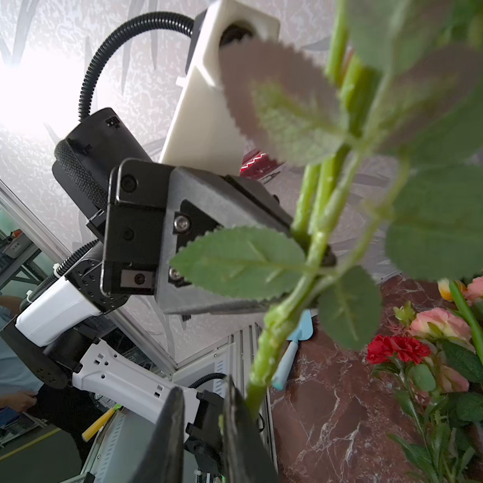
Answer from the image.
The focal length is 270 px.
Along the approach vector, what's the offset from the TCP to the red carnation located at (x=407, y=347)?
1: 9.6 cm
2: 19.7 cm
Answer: 2
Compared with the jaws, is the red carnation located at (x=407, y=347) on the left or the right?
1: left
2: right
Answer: 2
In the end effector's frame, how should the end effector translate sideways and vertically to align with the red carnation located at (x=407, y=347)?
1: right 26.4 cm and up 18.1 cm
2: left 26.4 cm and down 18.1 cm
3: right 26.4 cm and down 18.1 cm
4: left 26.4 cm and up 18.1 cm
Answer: 3
